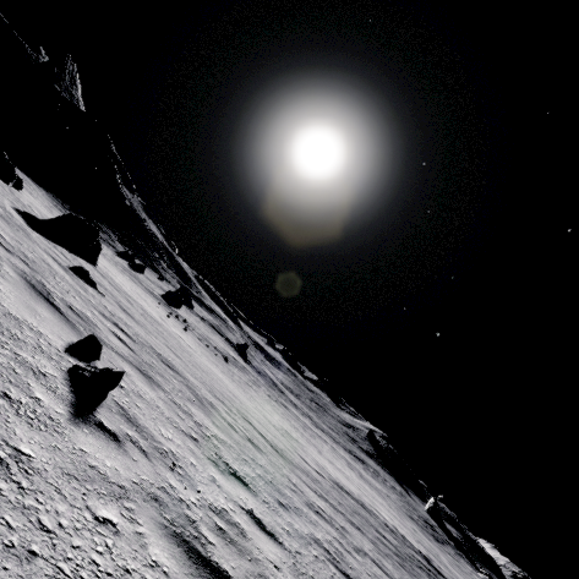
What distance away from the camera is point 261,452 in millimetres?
9015

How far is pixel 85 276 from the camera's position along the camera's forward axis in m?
9.58

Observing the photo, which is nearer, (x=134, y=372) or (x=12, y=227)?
(x=134, y=372)

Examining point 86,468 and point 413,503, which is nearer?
point 86,468

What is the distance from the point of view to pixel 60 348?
12.7 feet

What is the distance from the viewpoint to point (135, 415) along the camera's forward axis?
397cm

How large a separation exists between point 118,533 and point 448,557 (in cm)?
4719

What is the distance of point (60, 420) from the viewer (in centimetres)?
260

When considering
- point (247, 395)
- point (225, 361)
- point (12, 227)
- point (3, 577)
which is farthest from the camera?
point (225, 361)

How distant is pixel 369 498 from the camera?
22.6 meters

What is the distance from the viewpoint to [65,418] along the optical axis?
268 cm

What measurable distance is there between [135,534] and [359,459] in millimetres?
64662

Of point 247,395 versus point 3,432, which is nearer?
point 3,432

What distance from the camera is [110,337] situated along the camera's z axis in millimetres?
6346

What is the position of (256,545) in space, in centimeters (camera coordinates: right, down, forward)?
(-33, 250, 361)

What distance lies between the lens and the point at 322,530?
701 centimetres

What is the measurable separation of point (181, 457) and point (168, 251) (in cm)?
7040

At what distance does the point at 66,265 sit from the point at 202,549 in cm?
852

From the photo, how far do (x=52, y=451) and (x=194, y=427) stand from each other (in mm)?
3656

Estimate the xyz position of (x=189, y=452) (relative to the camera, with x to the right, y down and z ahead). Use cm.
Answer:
(-118, 192, 441)

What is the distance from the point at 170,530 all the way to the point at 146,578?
644 millimetres

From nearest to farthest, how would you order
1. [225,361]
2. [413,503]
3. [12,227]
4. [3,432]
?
[3,432], [12,227], [225,361], [413,503]

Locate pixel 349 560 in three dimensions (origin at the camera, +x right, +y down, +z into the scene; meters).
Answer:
(1.07, 4.92, 6.73)
